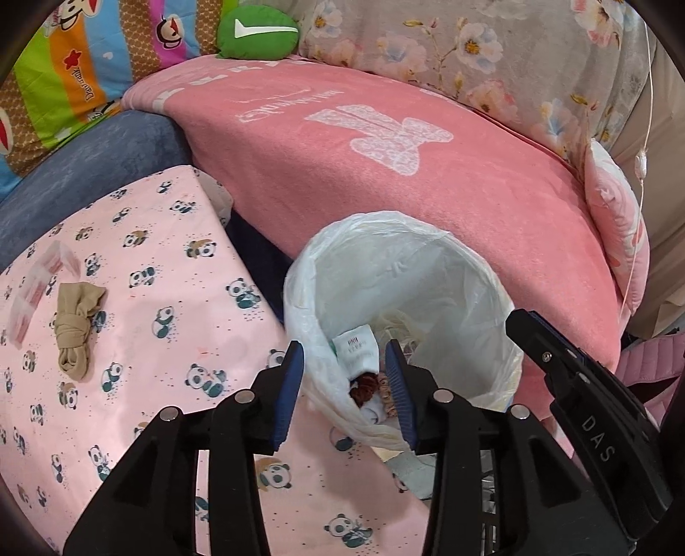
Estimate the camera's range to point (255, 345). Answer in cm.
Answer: Somewhere near 21.0 cm.
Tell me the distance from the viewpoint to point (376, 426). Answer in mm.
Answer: Close to 172 mm.
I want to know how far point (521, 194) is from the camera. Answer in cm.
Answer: The depth is 38.5 cm.
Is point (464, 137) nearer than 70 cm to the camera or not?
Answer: Yep.
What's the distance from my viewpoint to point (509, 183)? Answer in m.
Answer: Looks like 0.399 m.
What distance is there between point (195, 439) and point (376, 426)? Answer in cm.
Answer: Just about 14.2 cm.
